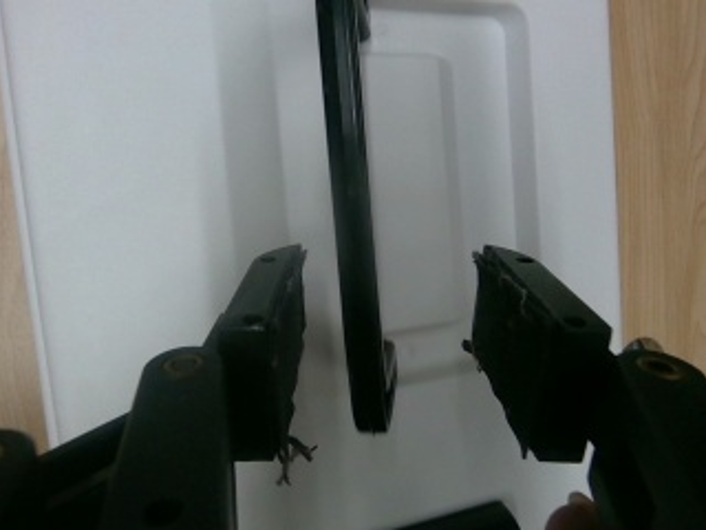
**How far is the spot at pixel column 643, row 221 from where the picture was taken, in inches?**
13.9 in

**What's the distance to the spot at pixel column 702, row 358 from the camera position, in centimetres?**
38.0 cm

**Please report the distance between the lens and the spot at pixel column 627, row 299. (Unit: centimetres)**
35.2 cm

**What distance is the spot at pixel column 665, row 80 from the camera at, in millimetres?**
351 mm

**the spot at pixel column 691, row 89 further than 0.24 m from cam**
Yes

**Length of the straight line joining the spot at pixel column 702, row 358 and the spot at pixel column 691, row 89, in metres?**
0.207 m

